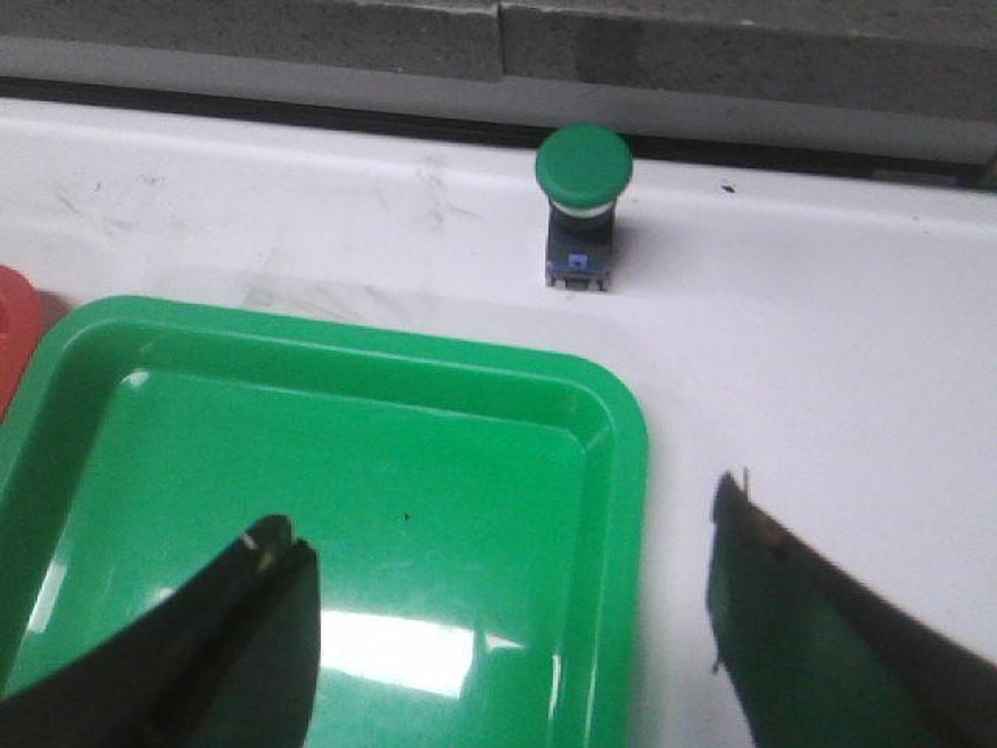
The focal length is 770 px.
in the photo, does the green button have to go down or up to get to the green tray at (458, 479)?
Down.

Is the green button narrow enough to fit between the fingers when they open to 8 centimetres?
Yes.

